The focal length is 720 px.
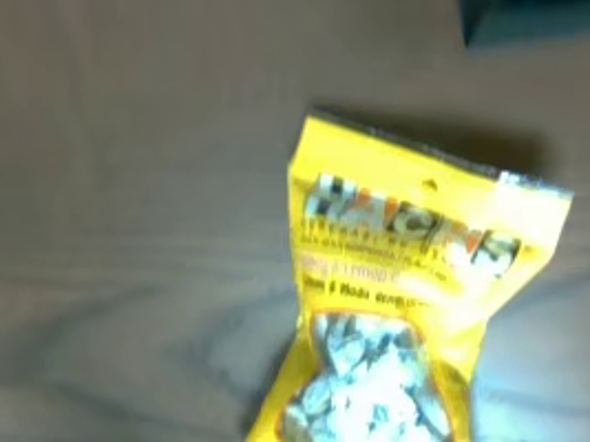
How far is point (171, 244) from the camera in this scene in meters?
0.335

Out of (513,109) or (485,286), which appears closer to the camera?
(485,286)

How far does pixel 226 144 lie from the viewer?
12.83 inches

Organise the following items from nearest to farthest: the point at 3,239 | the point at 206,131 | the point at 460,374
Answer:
the point at 460,374, the point at 206,131, the point at 3,239

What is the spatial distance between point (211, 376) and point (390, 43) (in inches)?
6.80

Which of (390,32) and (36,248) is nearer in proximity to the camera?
(390,32)

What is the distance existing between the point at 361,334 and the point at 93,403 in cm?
14.7

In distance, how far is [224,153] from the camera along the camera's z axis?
32.6 cm

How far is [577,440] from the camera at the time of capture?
0.316 m

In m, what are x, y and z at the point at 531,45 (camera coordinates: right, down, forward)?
(0.100, -0.074, 0.300)

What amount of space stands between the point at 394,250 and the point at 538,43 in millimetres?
110

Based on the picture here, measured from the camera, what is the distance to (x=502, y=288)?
11.16 inches

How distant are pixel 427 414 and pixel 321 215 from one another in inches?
3.61

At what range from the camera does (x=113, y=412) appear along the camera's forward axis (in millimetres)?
349

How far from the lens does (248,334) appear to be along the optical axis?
0.334 m

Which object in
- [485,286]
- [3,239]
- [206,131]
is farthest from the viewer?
[3,239]

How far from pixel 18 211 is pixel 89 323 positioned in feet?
0.204

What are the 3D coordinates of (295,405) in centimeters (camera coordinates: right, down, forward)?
(0.0, 7.9, 30.2)

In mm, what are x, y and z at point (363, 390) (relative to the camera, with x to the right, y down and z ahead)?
(28, 69, 289)

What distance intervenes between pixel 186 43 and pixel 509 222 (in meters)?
0.160

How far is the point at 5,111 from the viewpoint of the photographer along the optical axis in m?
0.340

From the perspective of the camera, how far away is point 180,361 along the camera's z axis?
34.1 cm

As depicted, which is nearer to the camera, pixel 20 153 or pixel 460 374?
pixel 460 374
